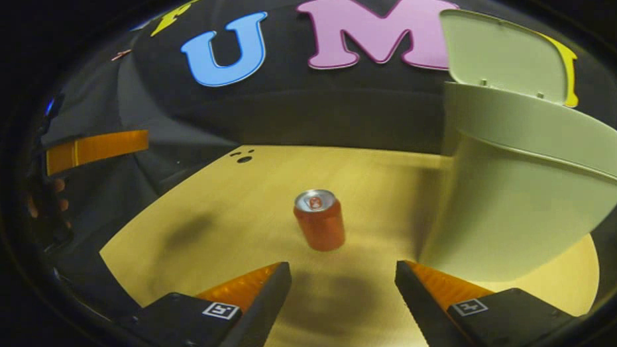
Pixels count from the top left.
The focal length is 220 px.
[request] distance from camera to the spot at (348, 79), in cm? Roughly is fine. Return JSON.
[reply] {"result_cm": 46}
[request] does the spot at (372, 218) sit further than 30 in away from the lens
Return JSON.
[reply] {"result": false}
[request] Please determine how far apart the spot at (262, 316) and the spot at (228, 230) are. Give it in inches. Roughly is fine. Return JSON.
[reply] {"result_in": 16}
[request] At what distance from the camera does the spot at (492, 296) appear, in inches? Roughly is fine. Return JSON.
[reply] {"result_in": 2}
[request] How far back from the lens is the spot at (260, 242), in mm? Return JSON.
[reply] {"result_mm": 381}
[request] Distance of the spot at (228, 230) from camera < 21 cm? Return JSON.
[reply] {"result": false}
